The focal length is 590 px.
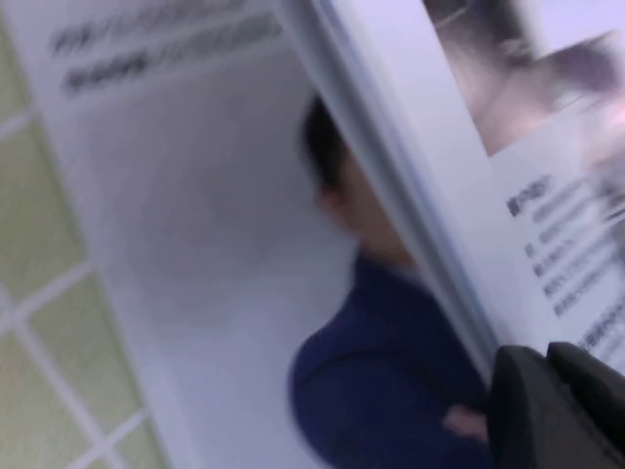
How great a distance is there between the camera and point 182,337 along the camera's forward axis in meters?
0.187

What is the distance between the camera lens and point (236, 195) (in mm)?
201

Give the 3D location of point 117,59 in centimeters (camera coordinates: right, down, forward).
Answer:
(-6.2, -6.0, 19.4)

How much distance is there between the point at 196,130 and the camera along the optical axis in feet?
0.653

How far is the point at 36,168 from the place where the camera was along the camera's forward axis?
18.1 cm

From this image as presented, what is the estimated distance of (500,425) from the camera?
106 mm

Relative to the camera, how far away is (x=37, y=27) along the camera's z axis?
0.613 feet

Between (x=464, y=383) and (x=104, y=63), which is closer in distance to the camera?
(x=104, y=63)

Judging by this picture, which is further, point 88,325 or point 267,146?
point 267,146

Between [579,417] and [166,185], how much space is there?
0.474 ft

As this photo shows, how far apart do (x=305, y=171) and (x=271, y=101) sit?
1.08 inches

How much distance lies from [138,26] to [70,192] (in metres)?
0.061

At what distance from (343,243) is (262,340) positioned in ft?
0.148

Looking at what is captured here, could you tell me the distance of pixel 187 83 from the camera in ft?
0.657

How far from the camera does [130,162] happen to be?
190 millimetres

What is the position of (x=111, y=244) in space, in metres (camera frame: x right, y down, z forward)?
(-0.061, 0.001, 0.185)

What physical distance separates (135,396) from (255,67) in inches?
4.63

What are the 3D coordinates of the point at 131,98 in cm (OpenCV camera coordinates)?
(-5.8, -4.7, 19.3)

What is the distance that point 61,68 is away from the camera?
18.7 cm

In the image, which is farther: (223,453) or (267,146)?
(267,146)

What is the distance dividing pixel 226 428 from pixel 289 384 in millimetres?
25
